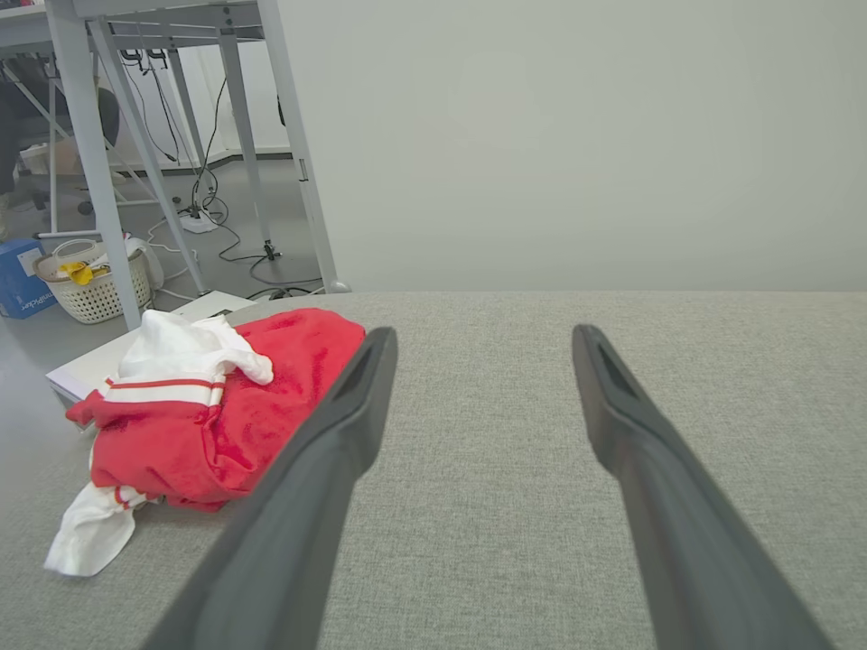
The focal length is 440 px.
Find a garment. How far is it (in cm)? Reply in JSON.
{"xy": [197, 425], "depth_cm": 22.7}
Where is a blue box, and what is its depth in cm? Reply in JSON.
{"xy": [4, 263], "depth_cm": 106.2}
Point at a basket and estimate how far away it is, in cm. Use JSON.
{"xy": [88, 301], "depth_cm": 102.6}
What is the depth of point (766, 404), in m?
0.28
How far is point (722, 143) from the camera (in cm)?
52.4
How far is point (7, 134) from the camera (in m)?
1.53
